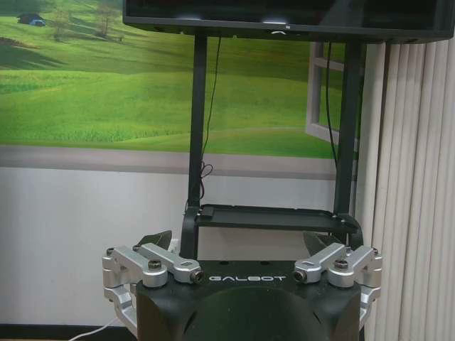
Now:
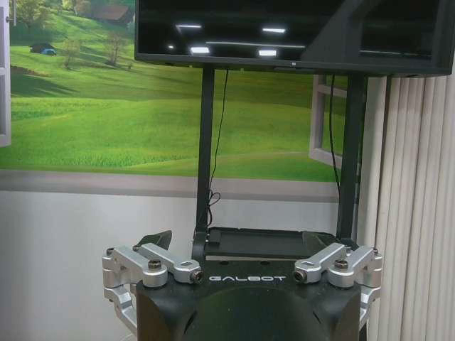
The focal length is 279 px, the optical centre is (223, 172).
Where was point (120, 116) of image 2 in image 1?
[111, 89]
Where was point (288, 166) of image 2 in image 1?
[284, 142]
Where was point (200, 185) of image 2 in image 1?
[191, 158]
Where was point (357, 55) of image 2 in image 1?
[353, 18]
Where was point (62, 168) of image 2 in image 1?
[52, 143]
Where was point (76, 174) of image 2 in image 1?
[65, 149]
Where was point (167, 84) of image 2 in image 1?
[159, 56]
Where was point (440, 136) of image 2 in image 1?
[441, 107]
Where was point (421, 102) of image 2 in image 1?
[422, 72]
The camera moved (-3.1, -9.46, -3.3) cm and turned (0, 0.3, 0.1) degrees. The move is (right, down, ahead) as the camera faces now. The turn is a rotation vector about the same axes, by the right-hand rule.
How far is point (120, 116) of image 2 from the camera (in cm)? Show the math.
Match in image 1: (111, 89)
Lens distortion: small
Without the rotation = (111, 89) rotated by (0, -0.3, -0.1) degrees = (109, 89)
Disparity in y = 89 - 116 = -27 px
Pixels from centre = 89 - 172 = -83 px
Depth = (focal length · move down - pixels from centre · move ahead) / disparity = (279 · (-9.46) - (-83) · (-3.3)) / (-27) = (-2639.34 - 273.9) / (-27) = -2913.24 / (-27) = 107.9 cm
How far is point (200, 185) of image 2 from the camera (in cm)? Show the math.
Match in image 1: (191, 158)
Lens distortion: small
Without the rotation = (191, 158) rotated by (0, -0.3, -0.1) degrees = (189, 158)
Disparity in y = 158 - 185 = -27 px
Pixels from centre = 158 - 172 = -14 px
Depth = (focal length · move down - pixels from centre · move ahead) / disparity = (279 · (-9.46) - (-14) · (-3.3)) / (-27) = (-2639.34 - 46.2) / (-27) = -2685.54 / (-27) = 99.5 cm
